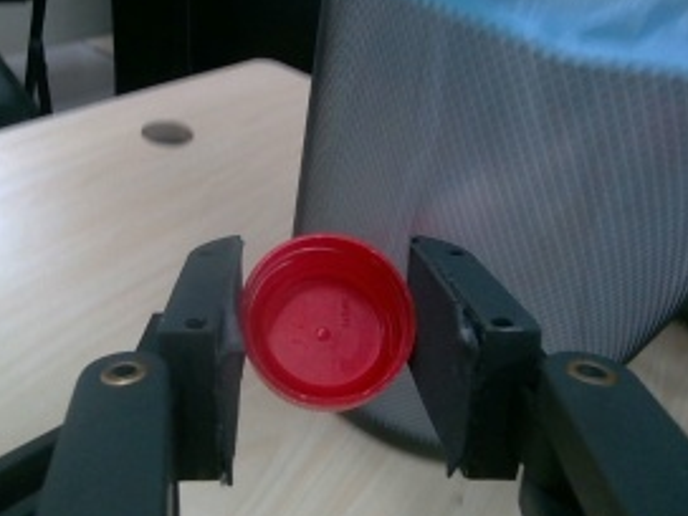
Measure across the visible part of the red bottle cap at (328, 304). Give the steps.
Physical span ~ 3.0 cm
Edges: (328, 233), (328, 408)
Apparent span = 408 - 233 = 175 px
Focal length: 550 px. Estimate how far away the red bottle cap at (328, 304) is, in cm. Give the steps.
Depth = focal length * physical span / apparent span = 550 * 3.0 / 175 = 9.4 cm
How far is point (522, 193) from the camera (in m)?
0.19
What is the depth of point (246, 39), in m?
1.65
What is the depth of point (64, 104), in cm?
182.9
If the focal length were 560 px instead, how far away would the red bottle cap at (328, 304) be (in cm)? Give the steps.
Depth = focal length * physical span / apparent span = 560 * 3.0 / 175 = 9.6 cm
